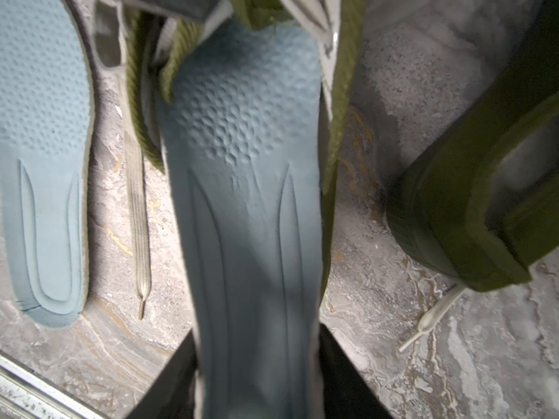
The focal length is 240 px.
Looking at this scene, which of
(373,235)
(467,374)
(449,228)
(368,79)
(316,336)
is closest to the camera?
(316,336)

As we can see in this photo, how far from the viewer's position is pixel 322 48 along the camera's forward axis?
0.065 meters

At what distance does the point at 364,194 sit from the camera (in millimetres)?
170

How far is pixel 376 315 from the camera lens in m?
0.188

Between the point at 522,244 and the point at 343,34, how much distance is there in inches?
5.45

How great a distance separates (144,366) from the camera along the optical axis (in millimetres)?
200

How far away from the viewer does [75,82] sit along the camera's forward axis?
151 mm

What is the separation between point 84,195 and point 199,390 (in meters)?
0.168

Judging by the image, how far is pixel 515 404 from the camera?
203 millimetres

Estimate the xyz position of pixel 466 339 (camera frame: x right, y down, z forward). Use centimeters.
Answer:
(14.0, 9.2, 19.2)

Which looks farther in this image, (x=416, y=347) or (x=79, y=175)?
(x=416, y=347)

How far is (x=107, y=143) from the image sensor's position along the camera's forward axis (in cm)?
16.3

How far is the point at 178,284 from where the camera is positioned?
0.604ft

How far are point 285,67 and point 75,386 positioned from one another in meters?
0.305

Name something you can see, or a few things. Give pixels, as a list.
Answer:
- blue-grey insole [248, 199]

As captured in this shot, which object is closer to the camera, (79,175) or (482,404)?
(79,175)

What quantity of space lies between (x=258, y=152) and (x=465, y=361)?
230 millimetres

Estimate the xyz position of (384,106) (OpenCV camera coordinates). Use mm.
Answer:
(68, -63, 159)
